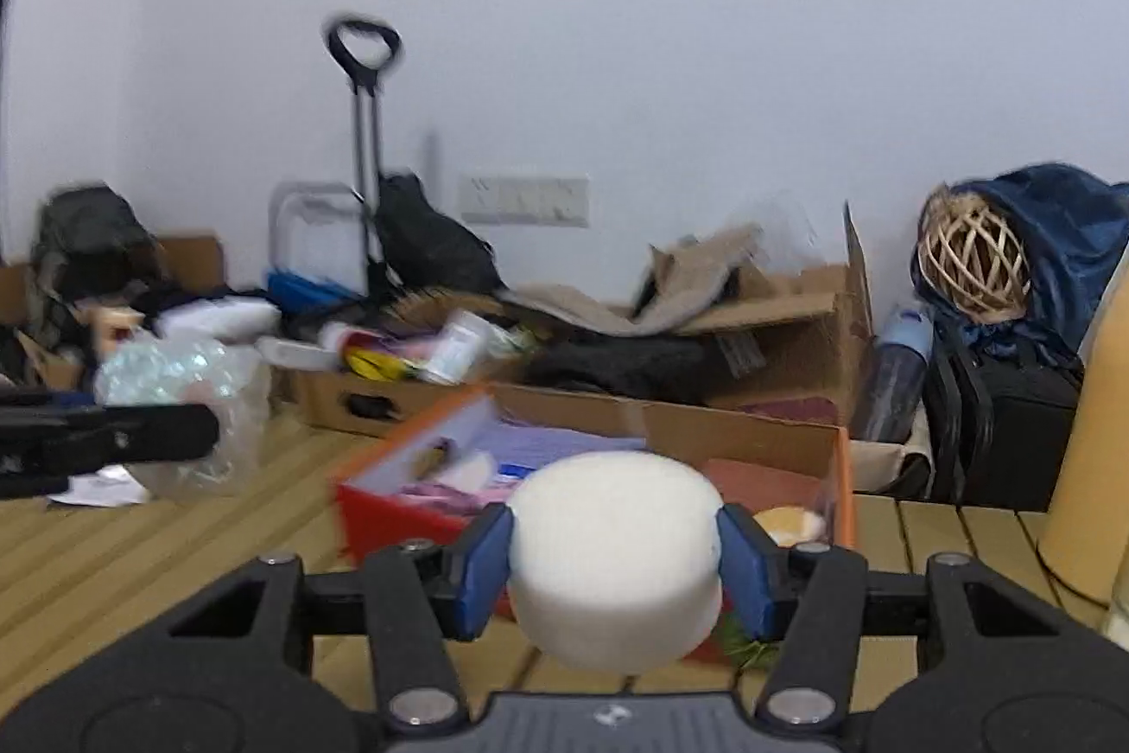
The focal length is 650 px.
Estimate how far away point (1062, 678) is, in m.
0.05
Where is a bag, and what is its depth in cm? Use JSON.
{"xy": [428, 247], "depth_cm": 97.6}
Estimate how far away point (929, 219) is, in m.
0.88
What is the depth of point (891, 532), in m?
0.48
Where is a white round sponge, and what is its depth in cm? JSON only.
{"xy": [615, 536], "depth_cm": 12.8}
